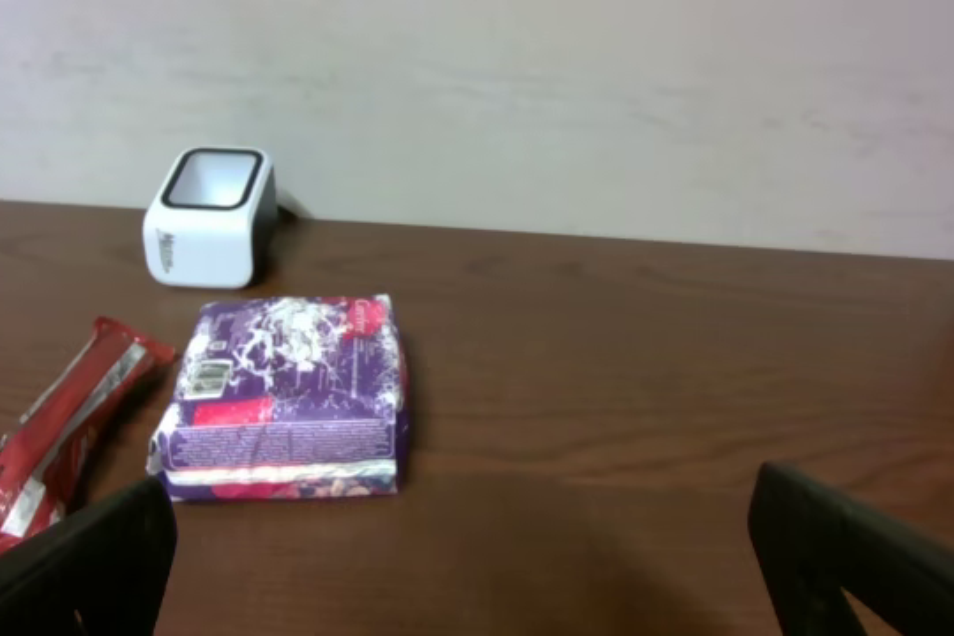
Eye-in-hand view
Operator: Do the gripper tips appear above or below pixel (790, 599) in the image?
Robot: In the image, the gripper tips are above pixel (790, 599).
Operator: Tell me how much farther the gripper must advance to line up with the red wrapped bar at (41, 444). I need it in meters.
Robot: About 0.146 m along the axis.
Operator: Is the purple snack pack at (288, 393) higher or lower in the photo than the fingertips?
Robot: The purple snack pack at (288, 393) is higher in the photo.
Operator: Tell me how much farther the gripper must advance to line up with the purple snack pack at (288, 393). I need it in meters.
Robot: About 0.168 m along the axis.
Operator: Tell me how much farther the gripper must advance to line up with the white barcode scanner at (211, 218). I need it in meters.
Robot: About 0.371 m along the axis.
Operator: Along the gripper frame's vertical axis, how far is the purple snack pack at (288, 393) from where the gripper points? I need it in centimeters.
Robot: For the arm to point straight at the purple snack pack at (288, 393), its up/down shift in the gripper's frame is 8.0 cm down.
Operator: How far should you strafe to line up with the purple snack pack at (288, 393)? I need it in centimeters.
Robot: Approximately 8.1 cm left.
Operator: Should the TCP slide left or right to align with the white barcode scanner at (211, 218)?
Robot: Left, I think.
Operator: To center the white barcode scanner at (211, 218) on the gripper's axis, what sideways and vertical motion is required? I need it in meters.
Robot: It's 0.192 m left and 0.046 m down in the gripper's frame.
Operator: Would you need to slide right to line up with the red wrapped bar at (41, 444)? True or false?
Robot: false
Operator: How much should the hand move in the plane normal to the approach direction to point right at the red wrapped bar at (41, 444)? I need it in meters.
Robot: To center the red wrapped bar at (41, 444) on the tool axis, the gripper moves 0.194 m left and 0.096 m down.
